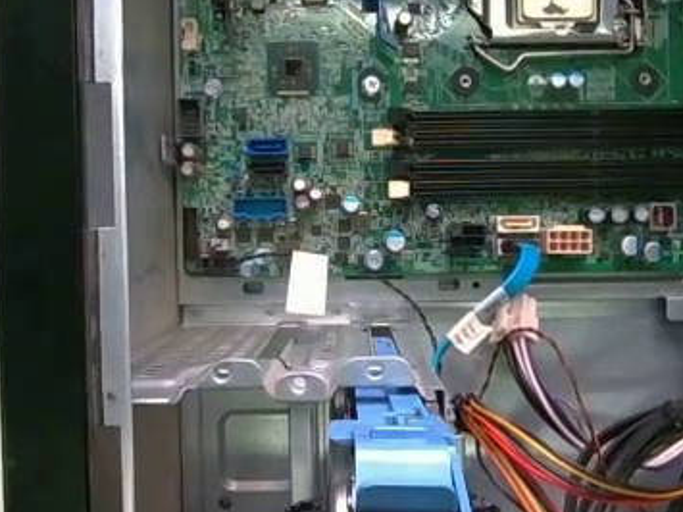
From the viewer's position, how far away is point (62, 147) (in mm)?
165

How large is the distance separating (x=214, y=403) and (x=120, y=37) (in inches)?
8.06

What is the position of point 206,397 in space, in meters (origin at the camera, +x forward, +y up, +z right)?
(0.340, -0.063, -0.060)

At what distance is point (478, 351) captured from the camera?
12.98 inches

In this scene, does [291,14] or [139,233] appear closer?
[139,233]

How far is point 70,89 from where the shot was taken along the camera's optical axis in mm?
164

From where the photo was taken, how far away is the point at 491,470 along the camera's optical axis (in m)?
0.334

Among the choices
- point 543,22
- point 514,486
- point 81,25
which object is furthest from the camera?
point 543,22

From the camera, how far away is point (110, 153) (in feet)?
0.559

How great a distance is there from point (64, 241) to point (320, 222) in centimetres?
16.5

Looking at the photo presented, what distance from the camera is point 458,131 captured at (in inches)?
12.39

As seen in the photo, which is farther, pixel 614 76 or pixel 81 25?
pixel 614 76

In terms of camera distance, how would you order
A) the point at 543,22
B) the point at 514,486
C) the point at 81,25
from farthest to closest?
the point at 543,22 > the point at 514,486 > the point at 81,25

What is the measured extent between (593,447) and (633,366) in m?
0.060

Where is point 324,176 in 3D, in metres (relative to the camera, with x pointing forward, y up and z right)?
(0.322, 0.034, -0.007)

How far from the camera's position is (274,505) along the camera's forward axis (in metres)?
0.341

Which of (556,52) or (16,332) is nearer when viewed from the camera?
(16,332)

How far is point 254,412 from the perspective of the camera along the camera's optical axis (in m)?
0.341

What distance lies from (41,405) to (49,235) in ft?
0.122

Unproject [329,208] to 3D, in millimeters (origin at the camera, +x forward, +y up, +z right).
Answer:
(322, 20, -5)

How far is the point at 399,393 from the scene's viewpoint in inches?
7.04

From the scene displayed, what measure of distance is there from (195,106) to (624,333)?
0.686 feet

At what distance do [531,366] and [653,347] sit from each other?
0.064 metres
